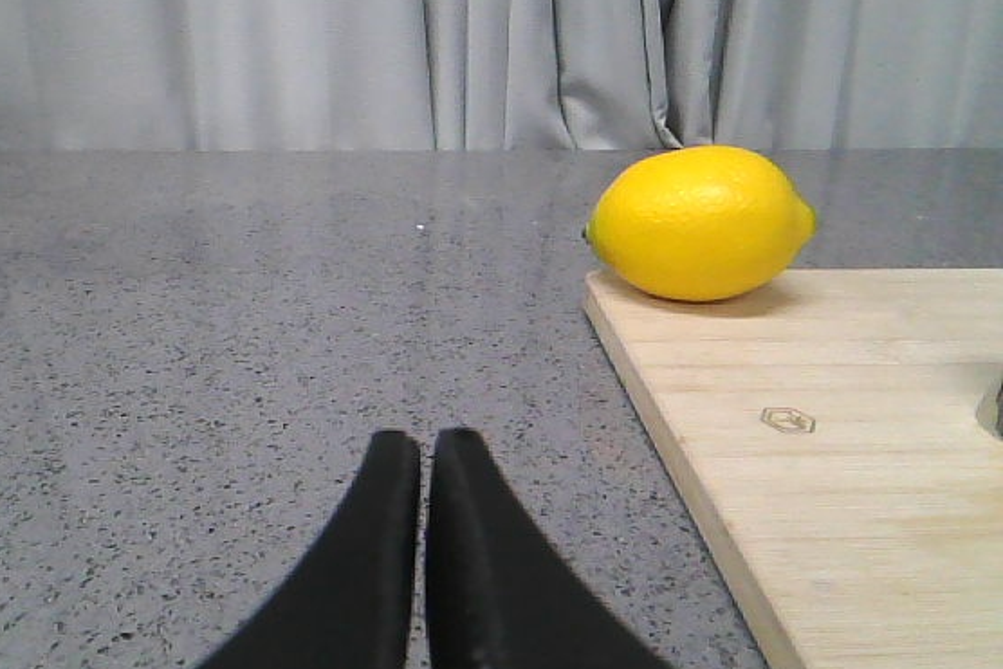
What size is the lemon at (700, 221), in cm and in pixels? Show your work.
Real size: about 7.5 cm
Opposite edges: (630, 165), (771, 278)
Size in the image = sqrt((771 - 630)^2 + (278 - 165)^2) = 181 px
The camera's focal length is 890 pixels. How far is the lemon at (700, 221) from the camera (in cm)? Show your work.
Distance from the camera = focal length * real size / size in the image = 890 * 7.5 / 181 = 36.9 cm
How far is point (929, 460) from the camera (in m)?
0.28
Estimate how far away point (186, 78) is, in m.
0.72
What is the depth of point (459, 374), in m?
0.37
